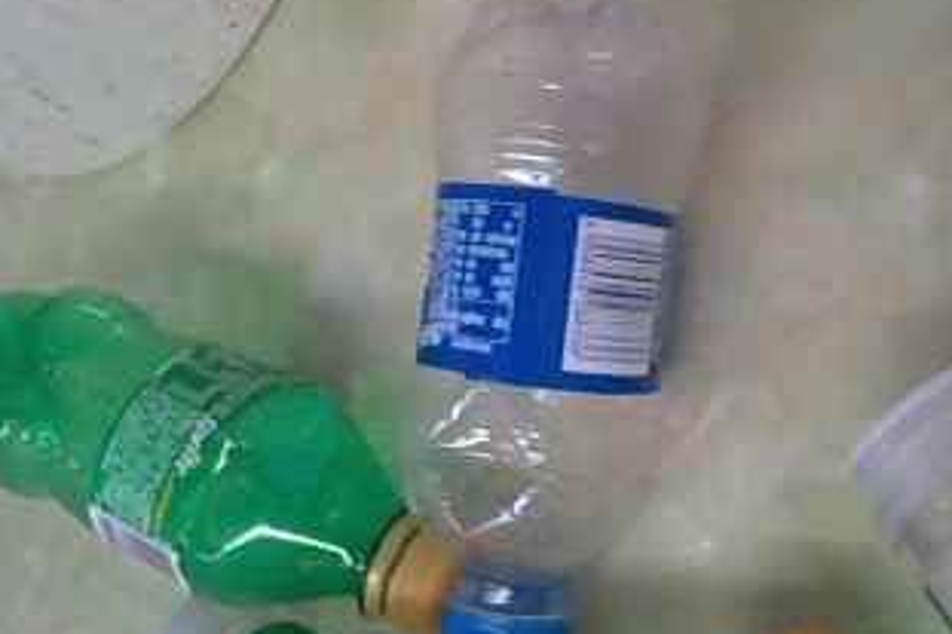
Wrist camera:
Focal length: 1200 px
**In terms of real-world dimensions, which object is larger, the green bottle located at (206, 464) or the blue label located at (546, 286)?**
the green bottle

**What 3D move in camera directions (left/right, up/down, forward/back) takes the green bottle located at (206, 464) to the position of the blue label located at (546, 286)? Answer in mm.**
right by 86 millimetres / up by 44 millimetres / back by 41 millimetres

